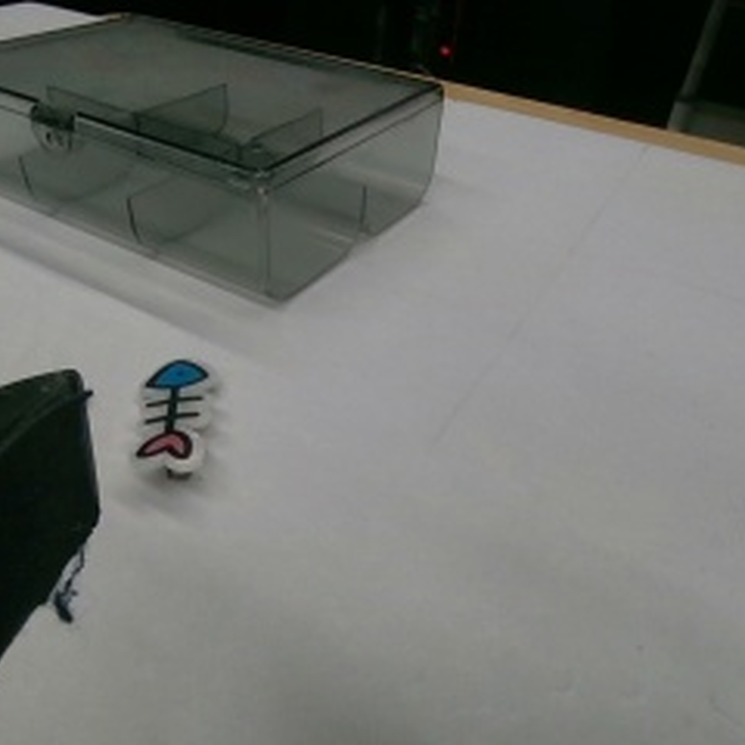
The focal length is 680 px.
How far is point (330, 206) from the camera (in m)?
0.24
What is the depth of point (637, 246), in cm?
28.4
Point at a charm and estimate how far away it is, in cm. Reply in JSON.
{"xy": [175, 392], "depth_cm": 18.7}
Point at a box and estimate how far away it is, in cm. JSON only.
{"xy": [234, 150], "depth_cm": 20.7}
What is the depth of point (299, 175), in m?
0.21
